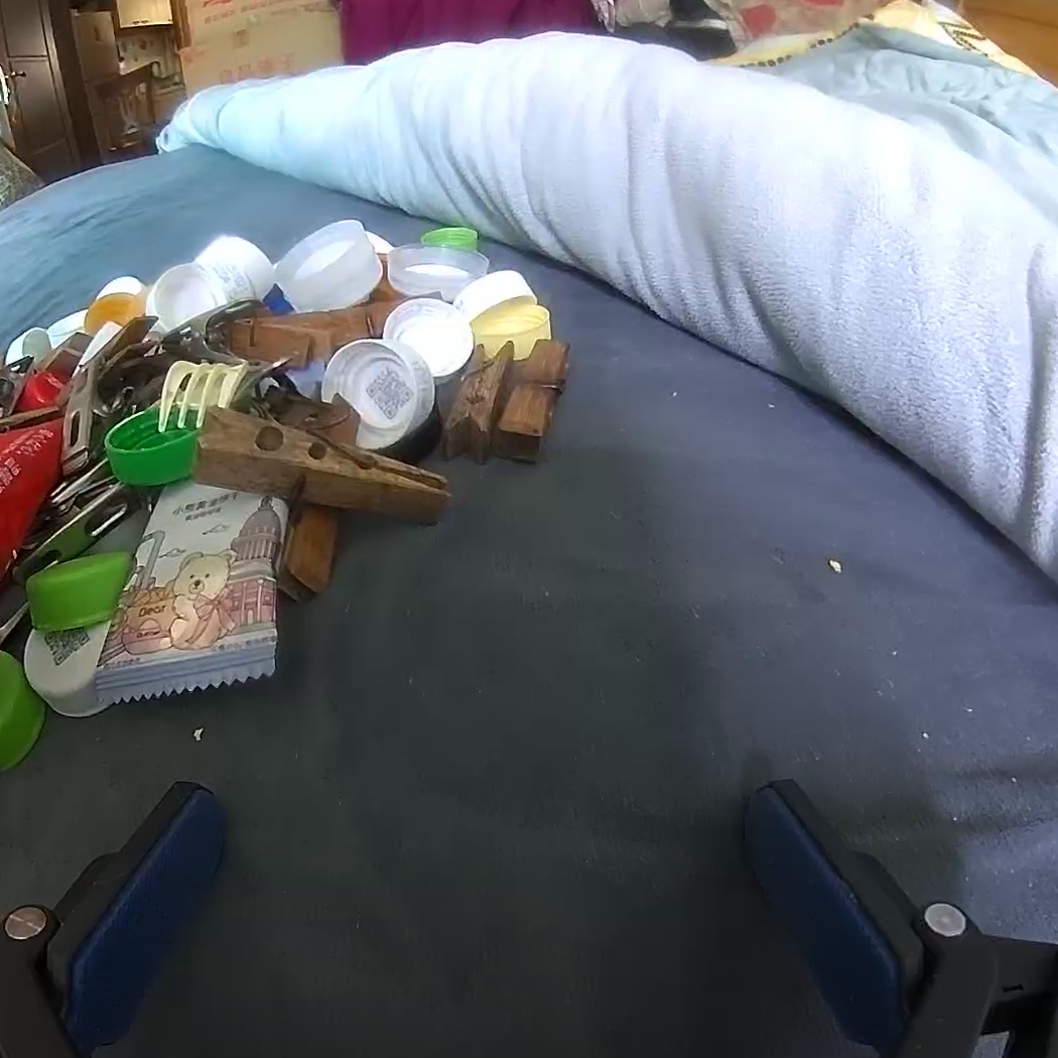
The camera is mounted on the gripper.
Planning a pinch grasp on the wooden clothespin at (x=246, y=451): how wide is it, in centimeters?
1.5 cm
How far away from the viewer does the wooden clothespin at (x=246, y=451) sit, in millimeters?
121 mm
